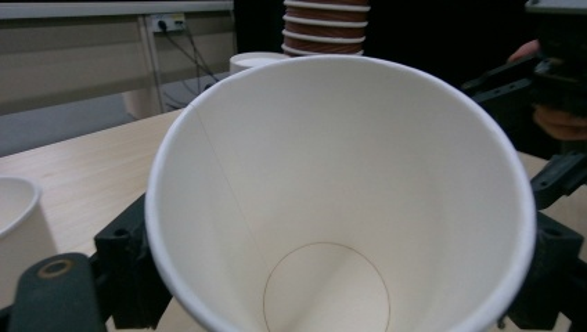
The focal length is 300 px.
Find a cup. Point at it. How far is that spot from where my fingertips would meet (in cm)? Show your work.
Where the fingertips would meet: at (320, 183), depth: about 11.2 cm
Cup: at (338, 187), depth: about 12.3 cm
Ahead = object depth - fingertip depth = 12.3 - 11.2 = 1.1 cm
Right of the fingertips: about 0.8 cm
Down from the fingertips: about 0.2 cm
Straight-line distance = sqrt(ahead^2 + right^2 + down^2) = sqrt(1.1^2 + 0.8^2 + 0.2^2) = 1.4 cm
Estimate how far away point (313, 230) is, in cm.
14.1
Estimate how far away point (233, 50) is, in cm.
167.6
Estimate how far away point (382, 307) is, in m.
0.118
